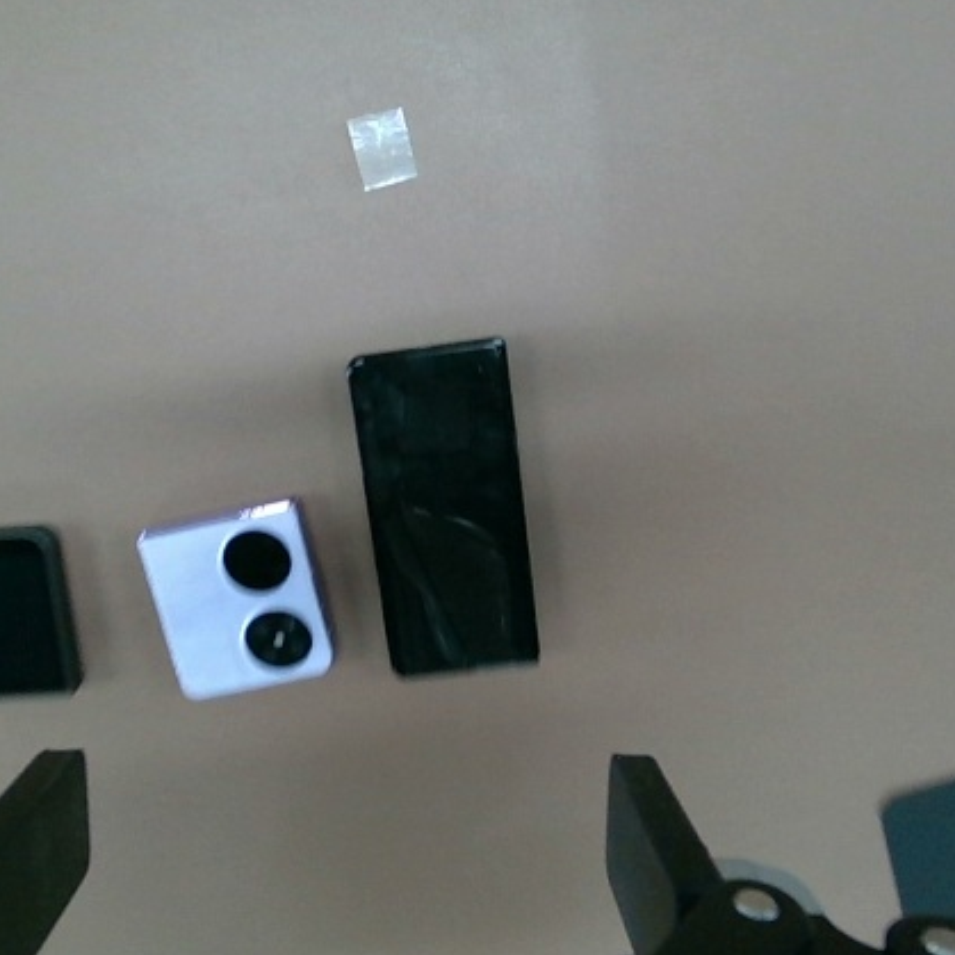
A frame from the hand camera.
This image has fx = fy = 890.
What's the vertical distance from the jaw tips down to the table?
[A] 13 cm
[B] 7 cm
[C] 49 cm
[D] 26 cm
[D]
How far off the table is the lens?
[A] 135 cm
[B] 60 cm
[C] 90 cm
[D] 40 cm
[D]
